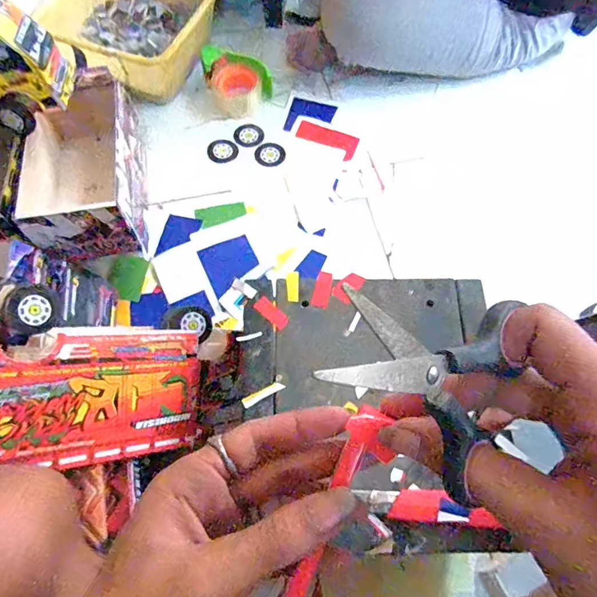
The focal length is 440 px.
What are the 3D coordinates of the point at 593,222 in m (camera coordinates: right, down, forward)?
(0.492, -0.127, 0.753)

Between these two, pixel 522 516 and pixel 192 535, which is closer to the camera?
pixel 522 516

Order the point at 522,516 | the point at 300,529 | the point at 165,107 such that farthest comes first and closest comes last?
the point at 165,107 > the point at 300,529 > the point at 522,516

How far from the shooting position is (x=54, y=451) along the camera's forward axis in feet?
1.403

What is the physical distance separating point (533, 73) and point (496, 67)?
12.3 centimetres

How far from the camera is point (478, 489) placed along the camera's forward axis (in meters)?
0.164

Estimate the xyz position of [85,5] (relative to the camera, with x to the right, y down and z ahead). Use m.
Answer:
(-0.404, -0.555, 0.856)

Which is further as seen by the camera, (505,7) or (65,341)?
(505,7)

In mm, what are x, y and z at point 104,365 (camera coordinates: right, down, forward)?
(-203, 70, 460)

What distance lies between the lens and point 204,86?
86.0 cm

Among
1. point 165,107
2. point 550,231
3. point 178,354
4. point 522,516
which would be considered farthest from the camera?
point 165,107

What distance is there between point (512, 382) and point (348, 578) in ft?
1.688

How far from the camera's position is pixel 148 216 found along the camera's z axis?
76.2 cm

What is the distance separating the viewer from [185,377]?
517mm

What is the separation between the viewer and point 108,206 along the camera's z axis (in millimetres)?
553

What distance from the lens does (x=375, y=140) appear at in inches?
33.02

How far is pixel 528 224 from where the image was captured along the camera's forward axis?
75.2cm

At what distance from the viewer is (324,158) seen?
826 mm

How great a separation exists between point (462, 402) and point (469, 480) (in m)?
0.029

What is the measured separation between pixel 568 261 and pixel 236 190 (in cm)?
55.4

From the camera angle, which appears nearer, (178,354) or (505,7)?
(178,354)

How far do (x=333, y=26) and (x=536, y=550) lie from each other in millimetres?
835

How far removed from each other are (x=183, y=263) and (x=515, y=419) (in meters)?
0.632
